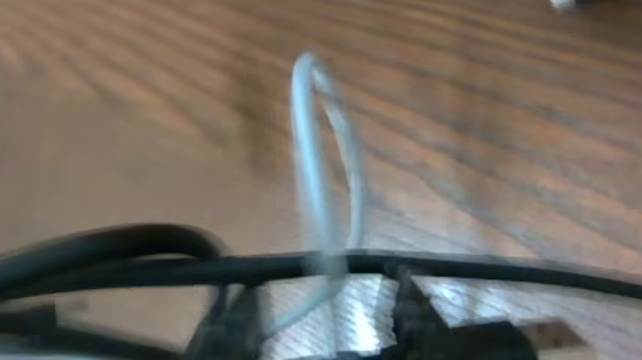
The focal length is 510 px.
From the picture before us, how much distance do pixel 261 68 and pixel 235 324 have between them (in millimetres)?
197

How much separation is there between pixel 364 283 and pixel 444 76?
0.099m

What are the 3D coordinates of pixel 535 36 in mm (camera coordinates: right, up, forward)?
(85, 57, 198)

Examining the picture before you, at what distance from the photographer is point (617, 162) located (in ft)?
0.618

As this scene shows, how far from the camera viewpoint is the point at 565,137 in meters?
0.196

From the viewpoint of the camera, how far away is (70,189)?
1.069ft

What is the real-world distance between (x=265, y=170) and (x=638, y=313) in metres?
0.167

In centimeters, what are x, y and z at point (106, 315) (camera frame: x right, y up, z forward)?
(-13.0, -8.1, 31.4)

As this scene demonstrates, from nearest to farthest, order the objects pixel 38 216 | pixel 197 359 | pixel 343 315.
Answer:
pixel 197 359, pixel 343 315, pixel 38 216

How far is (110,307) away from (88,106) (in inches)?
4.89

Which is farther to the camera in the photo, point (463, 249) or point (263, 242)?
point (263, 242)

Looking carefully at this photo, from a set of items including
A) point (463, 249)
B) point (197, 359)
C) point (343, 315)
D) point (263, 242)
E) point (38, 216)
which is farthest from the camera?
point (38, 216)

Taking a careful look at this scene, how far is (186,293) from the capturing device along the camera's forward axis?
0.935 feet

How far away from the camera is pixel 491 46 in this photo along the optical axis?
20.5 cm

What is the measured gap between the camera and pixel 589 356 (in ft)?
0.647

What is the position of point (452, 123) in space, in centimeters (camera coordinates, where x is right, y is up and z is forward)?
(5.5, 2.4, 21.4)

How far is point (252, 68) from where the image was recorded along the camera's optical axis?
0.847 feet

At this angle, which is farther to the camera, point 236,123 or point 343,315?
point 236,123

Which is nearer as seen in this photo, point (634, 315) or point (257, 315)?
point (257, 315)

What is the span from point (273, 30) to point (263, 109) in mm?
40

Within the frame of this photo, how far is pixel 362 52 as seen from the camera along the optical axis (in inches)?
9.08

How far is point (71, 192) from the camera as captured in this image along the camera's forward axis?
0.325 meters

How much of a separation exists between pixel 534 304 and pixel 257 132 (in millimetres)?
147
